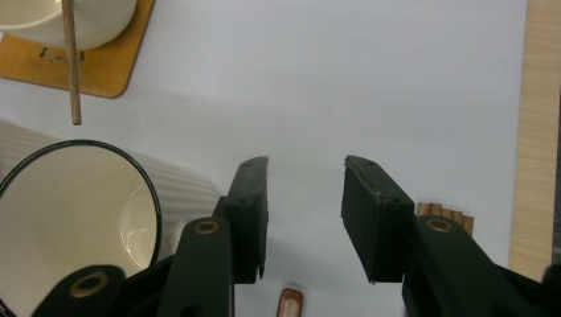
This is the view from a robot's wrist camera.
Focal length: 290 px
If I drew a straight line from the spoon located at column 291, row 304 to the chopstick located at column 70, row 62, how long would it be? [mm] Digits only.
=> 207
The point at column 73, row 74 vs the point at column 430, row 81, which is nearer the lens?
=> point at column 73, row 74
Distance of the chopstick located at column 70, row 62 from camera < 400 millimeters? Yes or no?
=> Yes.
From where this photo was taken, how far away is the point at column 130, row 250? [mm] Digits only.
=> 214
